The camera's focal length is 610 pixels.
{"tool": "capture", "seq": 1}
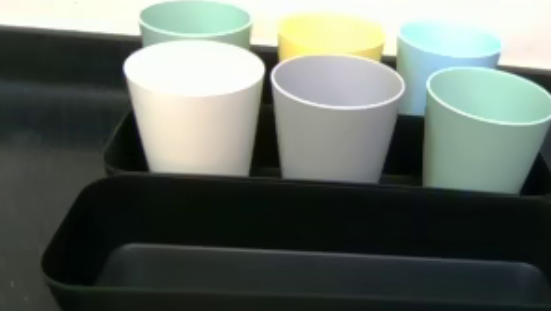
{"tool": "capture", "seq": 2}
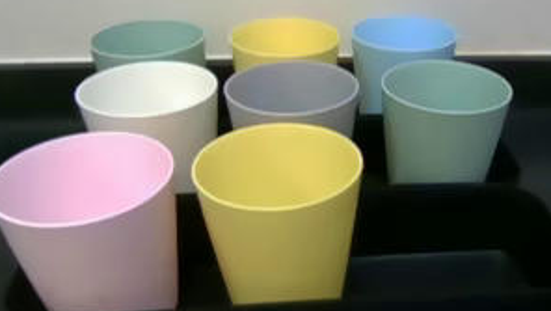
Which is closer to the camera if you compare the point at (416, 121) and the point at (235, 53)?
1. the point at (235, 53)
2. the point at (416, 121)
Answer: 2
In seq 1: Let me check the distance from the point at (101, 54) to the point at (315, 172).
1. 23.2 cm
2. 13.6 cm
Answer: 1
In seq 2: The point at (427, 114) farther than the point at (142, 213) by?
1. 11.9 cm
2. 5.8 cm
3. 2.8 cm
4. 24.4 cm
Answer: 2
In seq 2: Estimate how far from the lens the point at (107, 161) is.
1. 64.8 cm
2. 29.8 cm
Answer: 2
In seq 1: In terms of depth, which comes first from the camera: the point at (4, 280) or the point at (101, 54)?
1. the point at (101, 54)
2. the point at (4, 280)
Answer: 2
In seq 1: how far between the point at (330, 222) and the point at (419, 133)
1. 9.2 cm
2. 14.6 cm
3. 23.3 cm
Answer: 1
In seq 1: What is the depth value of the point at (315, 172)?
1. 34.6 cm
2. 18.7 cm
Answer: 1
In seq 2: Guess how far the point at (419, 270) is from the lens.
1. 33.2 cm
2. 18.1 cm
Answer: 1
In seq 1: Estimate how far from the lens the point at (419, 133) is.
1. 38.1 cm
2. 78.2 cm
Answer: 1
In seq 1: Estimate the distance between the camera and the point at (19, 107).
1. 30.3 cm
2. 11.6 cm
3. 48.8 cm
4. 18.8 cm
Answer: 3
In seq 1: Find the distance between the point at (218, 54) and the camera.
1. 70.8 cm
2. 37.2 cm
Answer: 2
